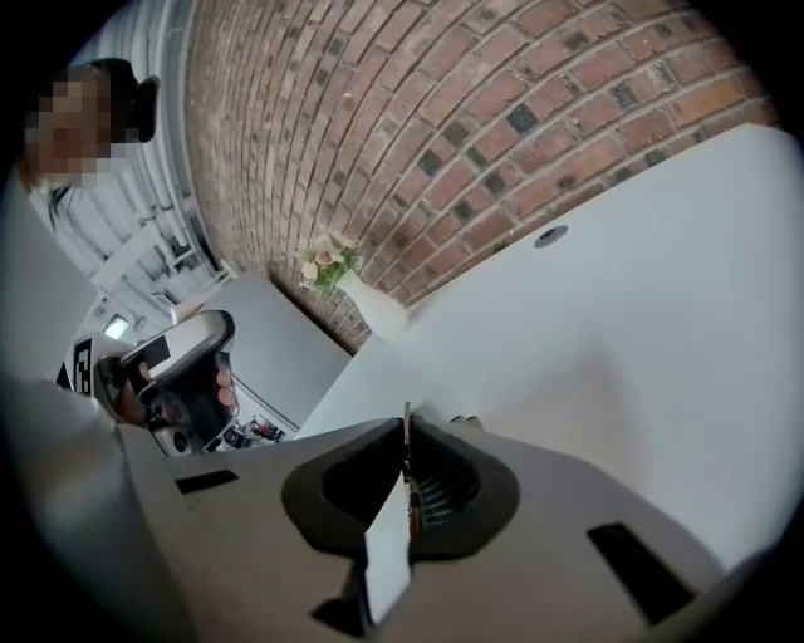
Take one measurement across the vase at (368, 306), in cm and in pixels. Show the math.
True size ~ 8.1 cm
Edge pixels: (361, 314), (382, 293)
Size in the image = sqrt((382 - 361)**2 + (314 - 293)**2) = 30 px
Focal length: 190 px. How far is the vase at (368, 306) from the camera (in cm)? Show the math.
Distance = focal length * true size / size in the image = 190 * 8.1 / 30 = 51.3 cm
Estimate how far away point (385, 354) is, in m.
0.491
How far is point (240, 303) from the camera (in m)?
0.866
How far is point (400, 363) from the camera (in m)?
0.378
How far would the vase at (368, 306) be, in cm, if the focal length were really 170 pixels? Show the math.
Distance = focal length * true size / size in the image = 170 * 8.1 / 30 = 45.9 cm
